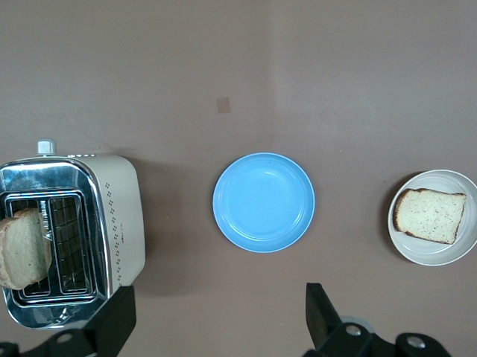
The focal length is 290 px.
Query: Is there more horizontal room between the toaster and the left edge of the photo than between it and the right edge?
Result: no
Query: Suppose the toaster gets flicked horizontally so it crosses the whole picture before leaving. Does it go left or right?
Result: right
